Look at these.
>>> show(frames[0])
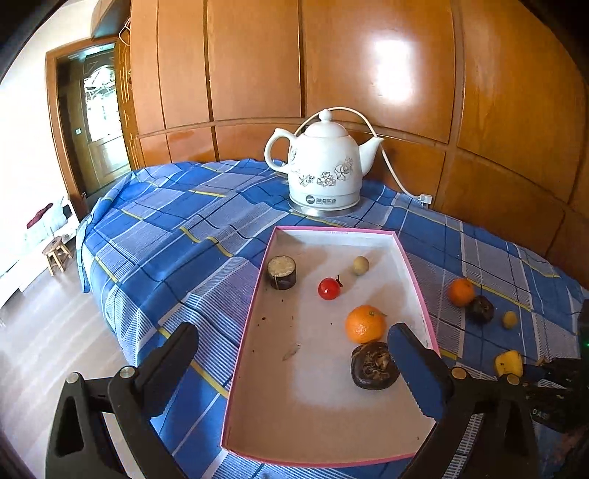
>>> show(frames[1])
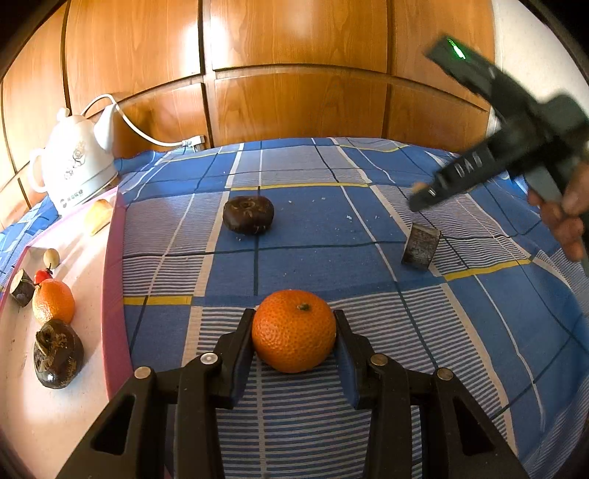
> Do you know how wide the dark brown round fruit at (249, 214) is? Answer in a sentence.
The real width of the dark brown round fruit at (249, 214) is roughly 4.3 centimetres.
